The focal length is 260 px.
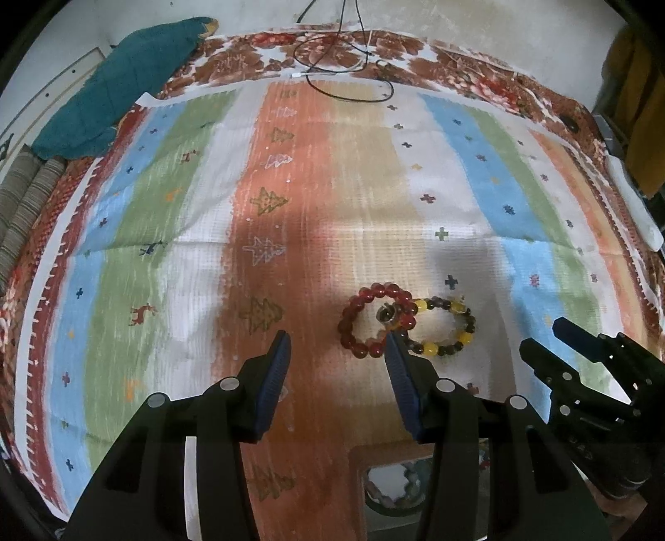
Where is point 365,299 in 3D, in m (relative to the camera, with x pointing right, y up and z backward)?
(0.027, -0.023, -0.238)

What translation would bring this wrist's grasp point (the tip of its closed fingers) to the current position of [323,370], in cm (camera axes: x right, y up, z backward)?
(-1.1, -4.6, -7.4)

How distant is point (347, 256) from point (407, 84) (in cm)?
50.7

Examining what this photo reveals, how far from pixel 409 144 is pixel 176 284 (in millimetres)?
368

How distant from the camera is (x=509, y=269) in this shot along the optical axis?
26.0cm

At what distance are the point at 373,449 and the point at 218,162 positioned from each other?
1.246ft

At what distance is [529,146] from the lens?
16.76 inches

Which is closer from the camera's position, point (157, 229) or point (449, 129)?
point (157, 229)

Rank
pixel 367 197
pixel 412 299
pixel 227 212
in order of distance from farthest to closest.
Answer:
pixel 367 197 → pixel 227 212 → pixel 412 299

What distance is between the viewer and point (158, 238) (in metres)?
0.247

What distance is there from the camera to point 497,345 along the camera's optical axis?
22.3 centimetres

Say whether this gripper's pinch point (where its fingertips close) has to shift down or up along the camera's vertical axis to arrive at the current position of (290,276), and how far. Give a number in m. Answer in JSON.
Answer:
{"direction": "up", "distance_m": 0.033}

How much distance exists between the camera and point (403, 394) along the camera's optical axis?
8.1 cm

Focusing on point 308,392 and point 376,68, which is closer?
point 308,392

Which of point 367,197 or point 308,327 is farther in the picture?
point 367,197

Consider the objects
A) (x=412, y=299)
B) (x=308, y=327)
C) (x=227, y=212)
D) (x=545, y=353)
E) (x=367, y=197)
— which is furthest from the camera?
(x=367, y=197)

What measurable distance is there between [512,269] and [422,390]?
0.880 ft

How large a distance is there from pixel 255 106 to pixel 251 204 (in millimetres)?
244

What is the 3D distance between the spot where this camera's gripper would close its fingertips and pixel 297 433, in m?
0.108

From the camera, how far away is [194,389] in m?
0.182

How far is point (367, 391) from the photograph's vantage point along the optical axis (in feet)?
0.659

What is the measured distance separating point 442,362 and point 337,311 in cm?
11.2

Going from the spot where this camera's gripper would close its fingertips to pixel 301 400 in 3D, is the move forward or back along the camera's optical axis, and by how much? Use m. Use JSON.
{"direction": "forward", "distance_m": 0.059}

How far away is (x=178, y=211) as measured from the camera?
264mm

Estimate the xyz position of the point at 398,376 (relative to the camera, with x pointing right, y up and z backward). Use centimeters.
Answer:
(2.4, -3.9, -9.1)

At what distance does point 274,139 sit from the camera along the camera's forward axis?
32.7cm

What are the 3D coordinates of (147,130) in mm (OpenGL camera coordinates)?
(-387, 294, -350)
